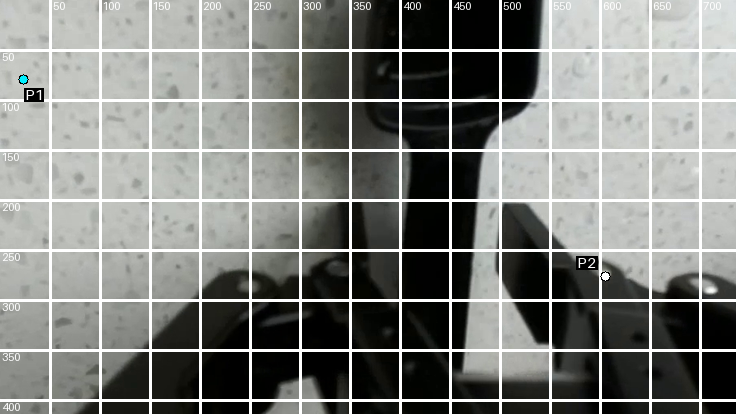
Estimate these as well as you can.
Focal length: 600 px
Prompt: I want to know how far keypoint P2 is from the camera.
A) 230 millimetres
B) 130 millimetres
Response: B) 130 millimetres

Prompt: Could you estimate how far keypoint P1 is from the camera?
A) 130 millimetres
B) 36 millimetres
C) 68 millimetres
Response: A) 130 millimetres

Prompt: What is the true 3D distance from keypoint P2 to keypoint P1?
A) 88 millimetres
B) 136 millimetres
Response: B) 136 millimetres

